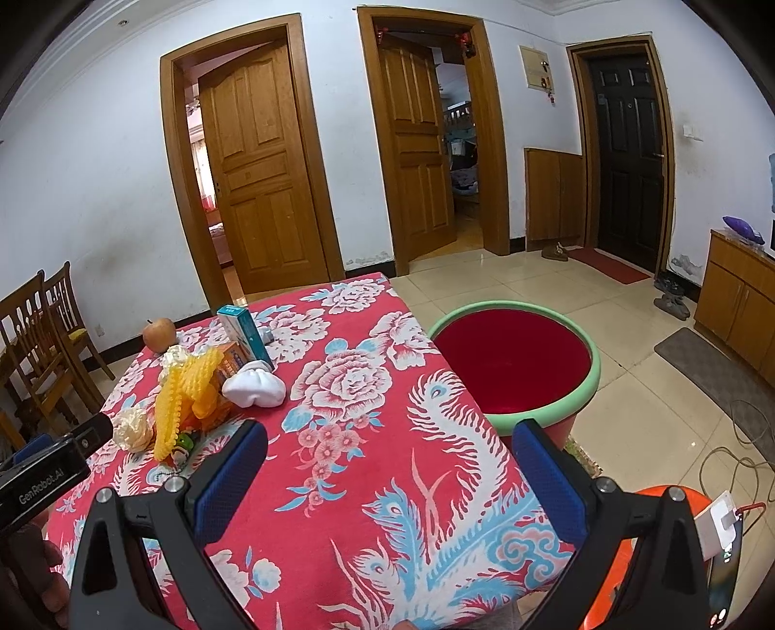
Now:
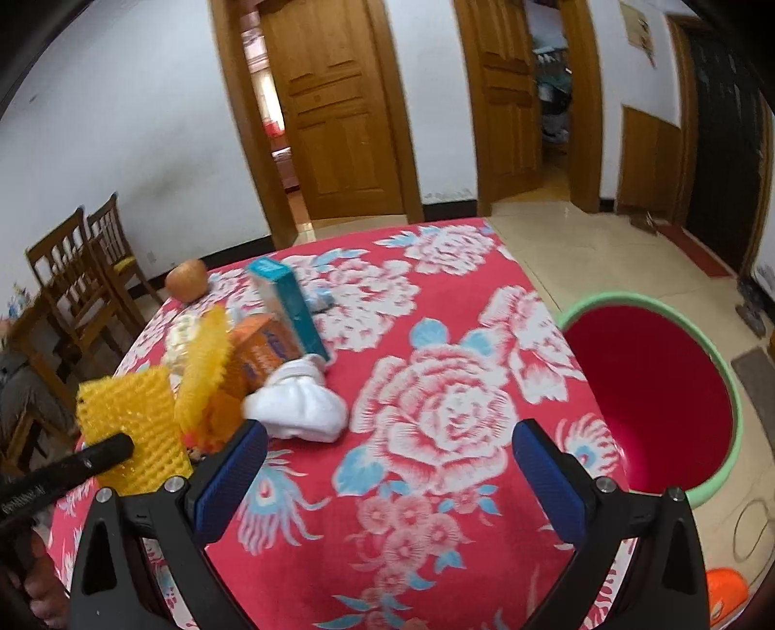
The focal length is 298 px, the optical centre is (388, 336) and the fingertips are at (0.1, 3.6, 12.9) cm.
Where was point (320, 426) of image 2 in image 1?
[270, 390]
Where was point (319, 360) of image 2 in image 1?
[268, 365]
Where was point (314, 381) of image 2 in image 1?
[265, 371]
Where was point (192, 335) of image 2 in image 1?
[181, 356]
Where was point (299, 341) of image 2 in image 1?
[253, 355]
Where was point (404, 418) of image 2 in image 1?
[322, 389]
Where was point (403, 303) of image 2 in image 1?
[319, 332]
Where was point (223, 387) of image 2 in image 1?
[208, 380]
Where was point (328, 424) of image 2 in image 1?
[275, 390]
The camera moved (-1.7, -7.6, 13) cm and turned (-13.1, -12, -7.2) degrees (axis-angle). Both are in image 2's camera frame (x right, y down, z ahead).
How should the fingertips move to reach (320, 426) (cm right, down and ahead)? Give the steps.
Match in image 1: (270, 390)
Lens distortion: small
With the camera's turn undone = (270, 390) rotated by (13.1, 12, 7.2) degrees = (337, 310)
Disparity in y = 310 - 426 = -116 px
Pixels from centre = 310 - 336 = -26 px
Depth = (focal length × move down - pixels from centre × move ahead) / disparity = (298 × (-7.6) - (-26) × 13) / (-116) = (-2264.8 - (-338)) / (-116) = -1926.8 / (-116) = 16.6 cm
Right of the camera ≈ -4.0 cm
Down from the camera ≈ 5.2 cm
From the fingertips = (right, down, depth) - fingertips = (-4.0, 5.2, 16.6) - (0.1, 3.6, 12.9) = (-4.1, 1.6, 3.7) cm
Would the fingertips close on that exact spot? no
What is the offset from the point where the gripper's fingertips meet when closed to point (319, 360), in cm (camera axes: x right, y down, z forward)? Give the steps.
Match in image 1: (268, 365)
Lens distortion: small
With the camera's turn undone = (268, 365) rotated by (13.1, 12, 7.2) degrees = (337, 286)
Disparity in y = 286 - 360 = -74 px
Pixels from centre = 286 - 336 = -50 px
Depth = (focal length × move down - pixels from centre × move ahead) / disparity = (298 × (-7.6) - (-50) × 13) / (-74) = (-2264.8 - (-650)) / (-74) = -1614.8 / (-74) = 21.8 cm
Right of the camera = (x - centre x) × depth / focal length = (319 - 388) × 21.8 / 298 = -5.0 cm
Down from the camera = (y - centre y) × depth / focal length = (360 - 336) × 21.8 / 298 = 1.8 cm
From the fingertips = (right, down, depth) - fingertips = (-5.0, 1.8, 21.8) - (0.1, 3.6, 12.9) = (-5.1, -1.8, 8.9) cm
Would the fingertips close on that exact spot? no
